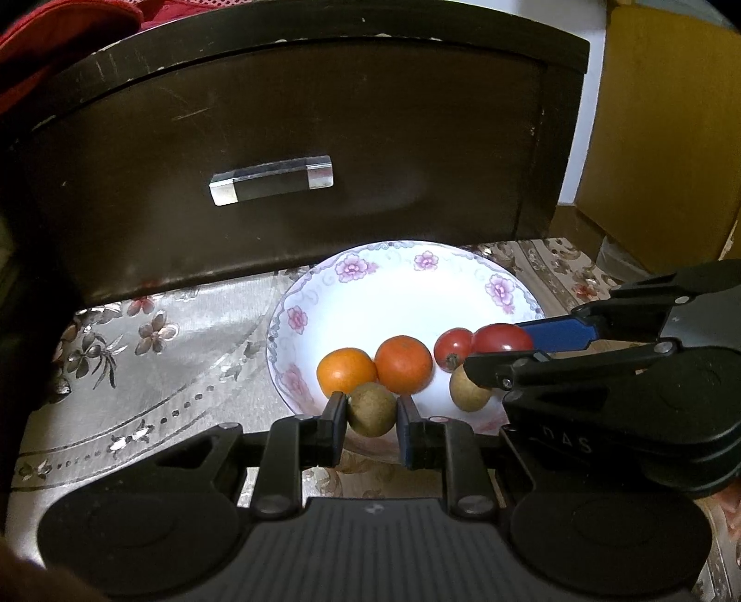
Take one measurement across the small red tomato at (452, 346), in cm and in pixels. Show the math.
Real size ≈ 2.8 cm
Endpoints: (439, 365), (466, 329)
Size in the image = sqrt((466 - 439)^2 + (365 - 329)^2) = 45 px
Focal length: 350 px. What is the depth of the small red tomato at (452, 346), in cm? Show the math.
Distance = focal length * real size / size in the image = 350 * 2.8 / 45 = 21.8 cm
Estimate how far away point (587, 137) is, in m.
0.653
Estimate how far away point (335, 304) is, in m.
0.255
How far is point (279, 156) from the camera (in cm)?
22.7
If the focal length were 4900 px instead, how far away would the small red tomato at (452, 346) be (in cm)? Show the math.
Distance = focal length * real size / size in the image = 4900 * 2.8 / 45 = 304.9 cm
